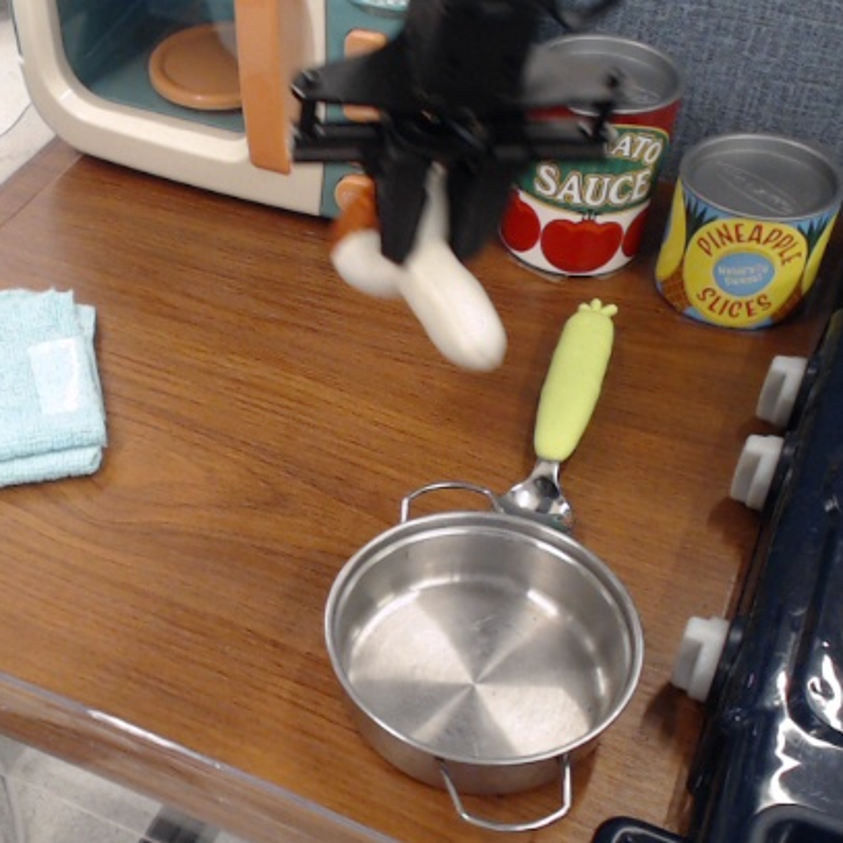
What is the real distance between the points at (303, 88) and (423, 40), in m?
0.037
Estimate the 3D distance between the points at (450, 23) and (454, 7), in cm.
0.5
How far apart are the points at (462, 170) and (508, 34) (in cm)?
6.8
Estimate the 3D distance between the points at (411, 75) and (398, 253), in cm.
6.2
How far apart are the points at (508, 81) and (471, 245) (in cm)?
6.6
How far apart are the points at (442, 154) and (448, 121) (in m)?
0.022
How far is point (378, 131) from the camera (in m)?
0.389
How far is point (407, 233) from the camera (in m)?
0.410
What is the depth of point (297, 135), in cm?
38.5
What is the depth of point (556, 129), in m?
0.395
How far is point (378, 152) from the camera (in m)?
0.390
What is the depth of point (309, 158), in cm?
39.1
